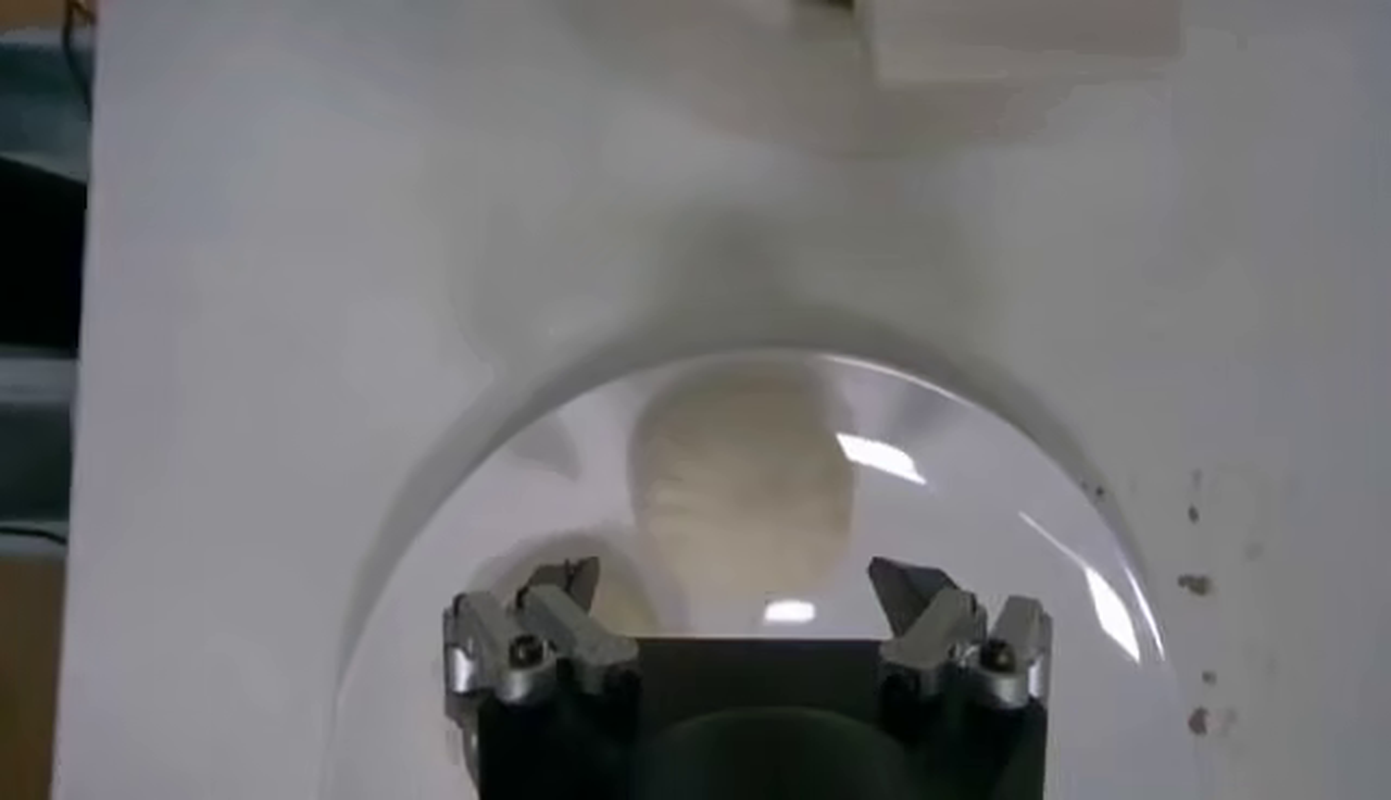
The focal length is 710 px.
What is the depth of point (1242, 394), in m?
0.309
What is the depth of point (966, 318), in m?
0.299
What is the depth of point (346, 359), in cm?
27.4
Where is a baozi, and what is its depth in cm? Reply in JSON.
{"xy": [740, 479], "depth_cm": 27.1}
